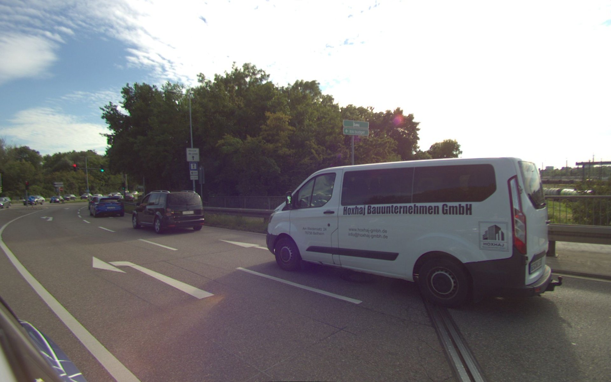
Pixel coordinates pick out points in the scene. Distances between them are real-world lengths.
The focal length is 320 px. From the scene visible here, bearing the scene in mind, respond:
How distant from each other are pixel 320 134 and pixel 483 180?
1963 centimetres

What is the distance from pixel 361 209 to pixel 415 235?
90cm

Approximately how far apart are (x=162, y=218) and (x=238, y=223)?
3001mm

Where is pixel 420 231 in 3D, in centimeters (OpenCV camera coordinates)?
(160, 54, 424)

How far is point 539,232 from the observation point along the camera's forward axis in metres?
3.47

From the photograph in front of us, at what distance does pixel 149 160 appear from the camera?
29975mm

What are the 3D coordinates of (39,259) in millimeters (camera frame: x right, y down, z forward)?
(-6190, 1607, 7530)

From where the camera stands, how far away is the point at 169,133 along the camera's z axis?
1056 inches

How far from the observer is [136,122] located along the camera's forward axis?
32.1 m

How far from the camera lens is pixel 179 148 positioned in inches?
1096

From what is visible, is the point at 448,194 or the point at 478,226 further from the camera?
the point at 448,194

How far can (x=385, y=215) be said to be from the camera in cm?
459

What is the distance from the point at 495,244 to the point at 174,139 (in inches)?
1115

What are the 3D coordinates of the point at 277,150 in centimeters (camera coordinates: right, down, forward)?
(-144, -241, 1992)

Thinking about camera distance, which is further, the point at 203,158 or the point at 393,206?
the point at 203,158

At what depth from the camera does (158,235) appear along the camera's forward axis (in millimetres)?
11993

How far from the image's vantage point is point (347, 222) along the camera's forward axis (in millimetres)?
5087

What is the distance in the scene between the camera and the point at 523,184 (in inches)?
141

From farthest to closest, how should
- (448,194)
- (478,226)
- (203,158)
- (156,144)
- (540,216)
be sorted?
1. (203,158)
2. (156,144)
3. (448,194)
4. (478,226)
5. (540,216)

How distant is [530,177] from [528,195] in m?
0.20

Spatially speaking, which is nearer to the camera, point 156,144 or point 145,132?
point 156,144

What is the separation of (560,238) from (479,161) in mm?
1172

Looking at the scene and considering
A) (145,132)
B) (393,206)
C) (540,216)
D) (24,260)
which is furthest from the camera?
(145,132)
